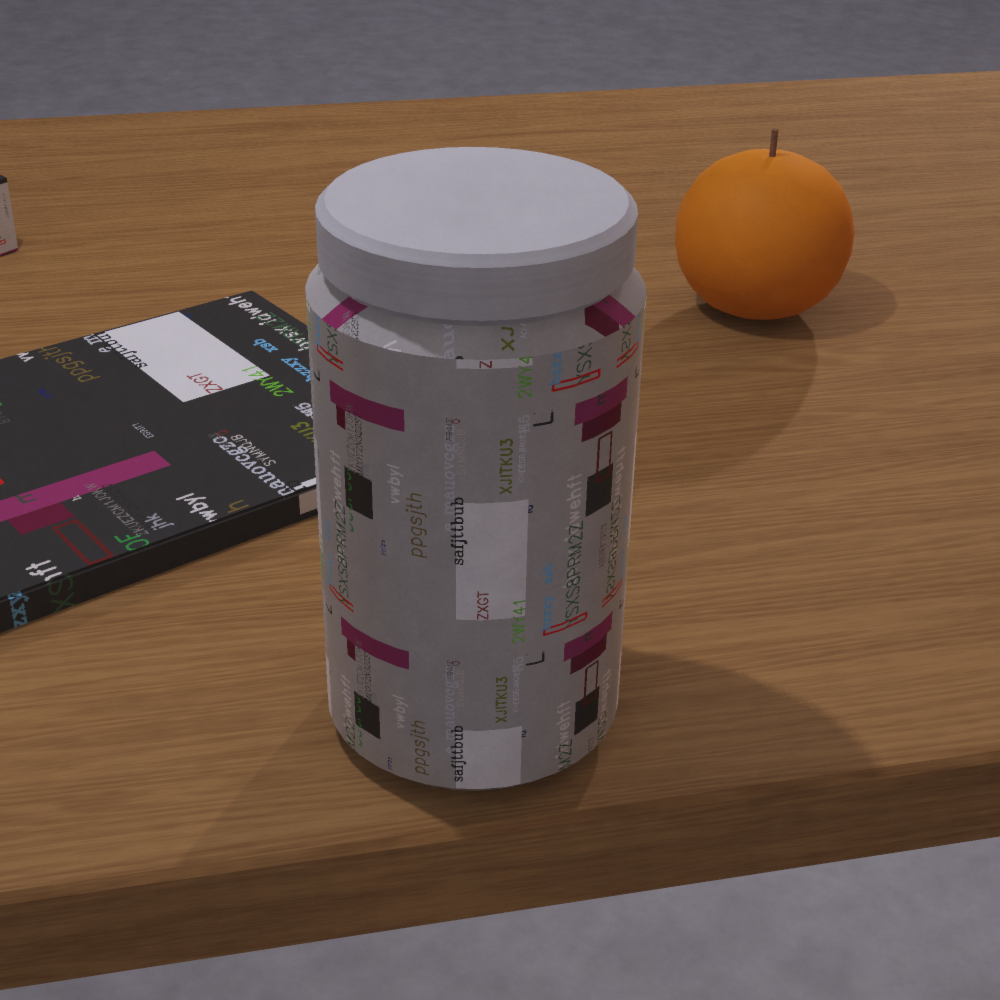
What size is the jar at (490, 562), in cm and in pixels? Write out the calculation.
Physical size ~ 14.7 cm
Edges: (468, 147), (502, 788)
Size in the image = sqrt((502 - 468)**2 + (788 - 147)**2) = 642 px
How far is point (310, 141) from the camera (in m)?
0.77
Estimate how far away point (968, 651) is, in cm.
41.5
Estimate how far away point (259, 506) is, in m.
0.46
